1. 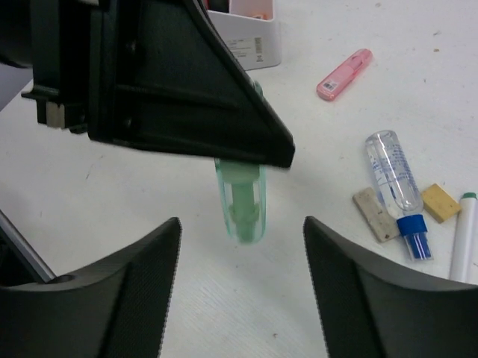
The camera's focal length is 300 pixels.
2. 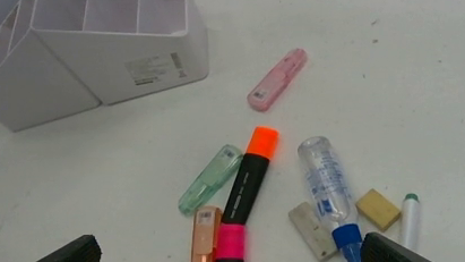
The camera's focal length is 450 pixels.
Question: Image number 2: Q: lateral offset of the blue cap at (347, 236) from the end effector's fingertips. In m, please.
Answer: 0.094 metres to the right

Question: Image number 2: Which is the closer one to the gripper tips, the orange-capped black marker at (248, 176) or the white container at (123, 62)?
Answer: the orange-capped black marker

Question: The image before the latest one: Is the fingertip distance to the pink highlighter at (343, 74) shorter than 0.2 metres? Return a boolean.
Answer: false

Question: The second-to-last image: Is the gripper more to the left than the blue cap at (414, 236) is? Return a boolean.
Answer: true

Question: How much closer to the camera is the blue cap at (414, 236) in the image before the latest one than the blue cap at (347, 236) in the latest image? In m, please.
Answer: 0.102 metres

